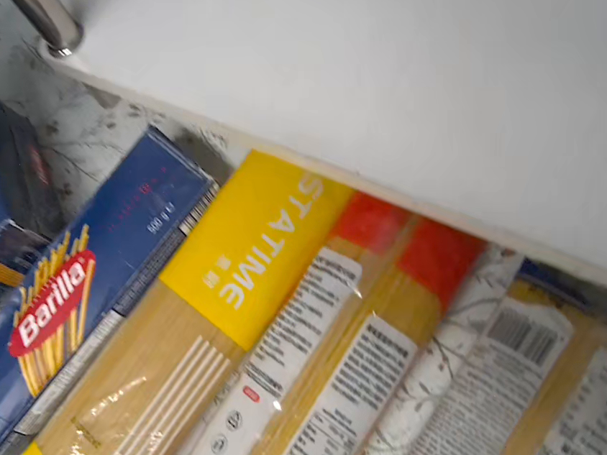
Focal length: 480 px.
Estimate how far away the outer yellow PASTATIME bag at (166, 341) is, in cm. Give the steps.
True size ≈ 7.4 cm
Endpoints: (129, 317), (223, 380)
Apparent size = √((223 − 129)² + (380 − 317)²) = 113 px
Depth = focal length × true size / apparent size = 480 × 7.4 / 113 = 31.4 cm
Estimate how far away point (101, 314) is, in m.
0.32
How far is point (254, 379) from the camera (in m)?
0.29
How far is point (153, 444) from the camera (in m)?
0.30
